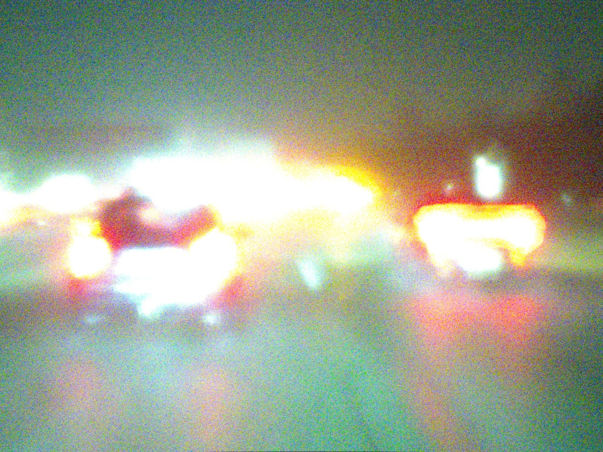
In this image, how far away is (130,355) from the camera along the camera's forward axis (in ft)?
36.1

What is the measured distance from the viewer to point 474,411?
27.9 feet

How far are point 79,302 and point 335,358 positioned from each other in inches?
92.5

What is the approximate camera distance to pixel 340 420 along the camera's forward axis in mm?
8243

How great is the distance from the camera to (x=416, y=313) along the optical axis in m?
15.0

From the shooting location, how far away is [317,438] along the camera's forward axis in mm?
7648

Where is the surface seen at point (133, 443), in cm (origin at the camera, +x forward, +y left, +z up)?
(736, 96, -123)

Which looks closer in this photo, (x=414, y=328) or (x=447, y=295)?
(x=414, y=328)

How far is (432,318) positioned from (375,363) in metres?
3.36

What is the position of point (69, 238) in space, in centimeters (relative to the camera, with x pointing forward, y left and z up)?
(1145, 205, -12)

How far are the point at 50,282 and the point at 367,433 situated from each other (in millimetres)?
4521

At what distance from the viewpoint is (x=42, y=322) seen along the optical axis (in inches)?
444

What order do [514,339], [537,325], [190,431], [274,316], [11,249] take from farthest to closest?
[274,316]
[537,325]
[514,339]
[11,249]
[190,431]

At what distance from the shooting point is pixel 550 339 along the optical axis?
12.5 meters

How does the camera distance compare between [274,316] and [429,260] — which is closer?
[274,316]

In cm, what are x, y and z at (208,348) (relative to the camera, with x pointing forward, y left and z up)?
(1140, 82, -107)

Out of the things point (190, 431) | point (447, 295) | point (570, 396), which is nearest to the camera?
point (190, 431)

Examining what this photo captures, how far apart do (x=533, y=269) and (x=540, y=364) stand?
6.84 metres

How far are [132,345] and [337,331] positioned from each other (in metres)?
2.27

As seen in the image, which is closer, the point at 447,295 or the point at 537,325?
the point at 537,325

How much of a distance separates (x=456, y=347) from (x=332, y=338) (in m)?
1.22

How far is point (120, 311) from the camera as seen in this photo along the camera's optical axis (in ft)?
37.3

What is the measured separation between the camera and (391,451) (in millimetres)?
7337
